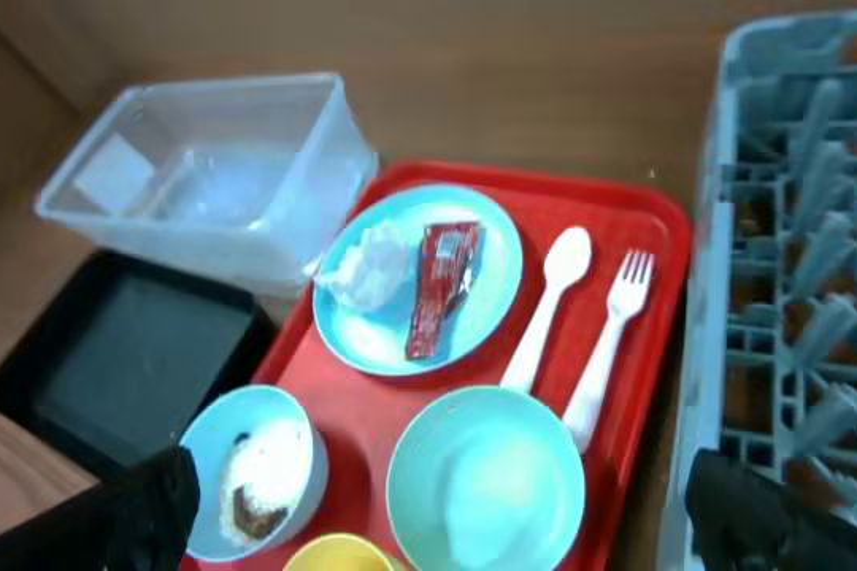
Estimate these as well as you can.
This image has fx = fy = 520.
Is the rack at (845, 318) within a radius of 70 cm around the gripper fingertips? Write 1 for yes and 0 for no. 1
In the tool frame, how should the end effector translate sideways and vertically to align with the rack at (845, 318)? right 21.0 cm and down 5.6 cm
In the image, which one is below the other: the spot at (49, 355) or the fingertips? the fingertips
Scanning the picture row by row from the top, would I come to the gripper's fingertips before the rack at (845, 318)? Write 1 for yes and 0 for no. 0
